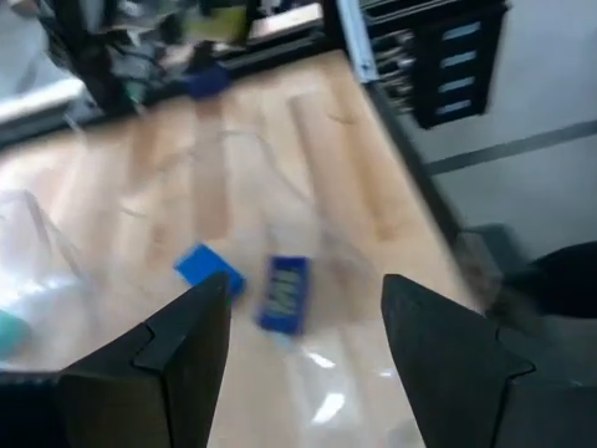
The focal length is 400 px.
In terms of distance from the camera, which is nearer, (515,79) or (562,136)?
(562,136)

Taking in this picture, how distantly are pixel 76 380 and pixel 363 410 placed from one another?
10.55 inches

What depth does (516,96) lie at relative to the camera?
1.869 m

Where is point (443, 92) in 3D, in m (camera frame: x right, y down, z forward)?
(0.236, -0.215, 0.678)

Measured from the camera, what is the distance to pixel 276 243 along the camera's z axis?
384 mm

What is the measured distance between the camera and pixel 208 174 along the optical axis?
0.474 metres

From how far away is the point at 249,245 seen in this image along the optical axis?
0.390m

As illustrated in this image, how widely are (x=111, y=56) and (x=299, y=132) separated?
12.32 inches

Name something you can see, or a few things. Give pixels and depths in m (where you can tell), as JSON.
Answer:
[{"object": "blue block", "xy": [202, 266]}, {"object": "dark flat rectangle", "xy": [285, 295], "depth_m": 0.323}]

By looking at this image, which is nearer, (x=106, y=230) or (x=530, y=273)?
(x=530, y=273)

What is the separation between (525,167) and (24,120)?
161.8 cm

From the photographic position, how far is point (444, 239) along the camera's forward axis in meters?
0.348

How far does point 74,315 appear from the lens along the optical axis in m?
0.376

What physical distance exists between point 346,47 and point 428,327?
1.873ft

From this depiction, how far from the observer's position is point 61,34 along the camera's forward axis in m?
0.494

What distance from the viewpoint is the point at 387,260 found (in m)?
0.346

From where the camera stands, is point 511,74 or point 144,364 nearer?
point 144,364

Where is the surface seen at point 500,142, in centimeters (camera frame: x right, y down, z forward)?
(81.8, -33.1, 169.5)
